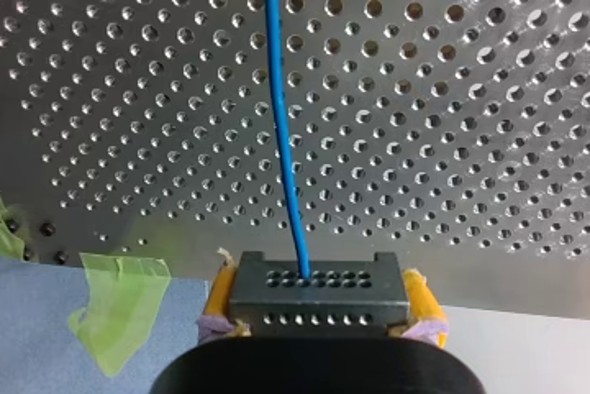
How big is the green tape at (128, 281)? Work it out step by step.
Physical size ≈ 8.8 cm
Edge pixels: (106, 373), (127, 256)
Size in pixels = sqrt((127 - 106)^2 + (373 - 256)^2) = 119 px
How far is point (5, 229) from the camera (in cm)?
38.0
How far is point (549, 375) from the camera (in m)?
0.438
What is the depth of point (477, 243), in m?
0.341
